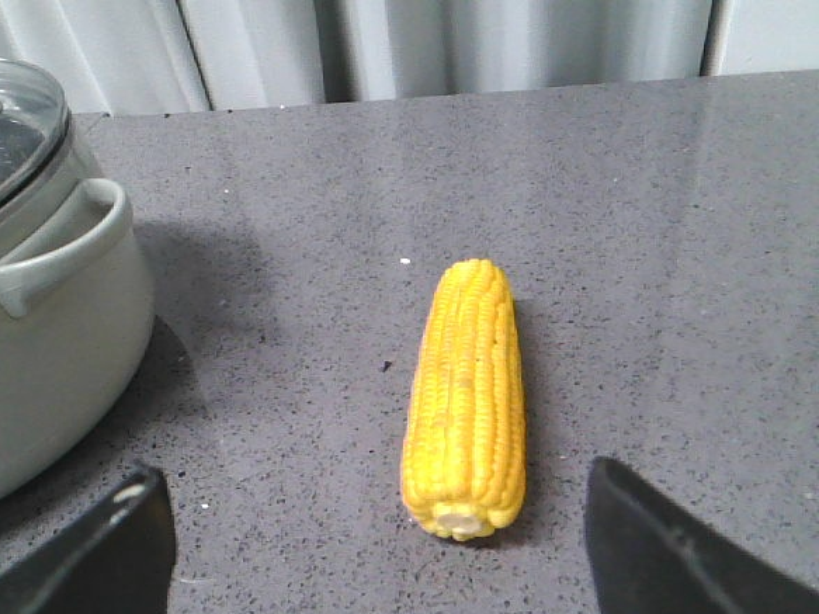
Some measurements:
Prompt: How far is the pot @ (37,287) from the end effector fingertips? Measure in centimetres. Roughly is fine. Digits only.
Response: 22

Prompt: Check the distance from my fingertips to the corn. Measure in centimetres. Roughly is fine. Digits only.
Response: 16

